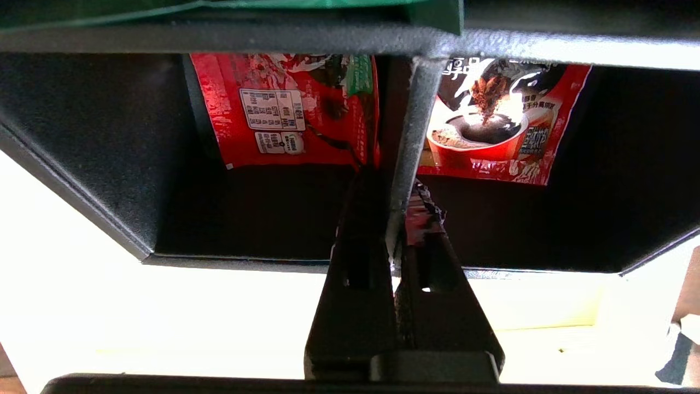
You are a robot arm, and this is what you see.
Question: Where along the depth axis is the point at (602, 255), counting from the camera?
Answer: Around 18.4 cm

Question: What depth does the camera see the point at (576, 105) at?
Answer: Around 20.0 cm

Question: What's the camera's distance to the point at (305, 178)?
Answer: Around 21.2 cm

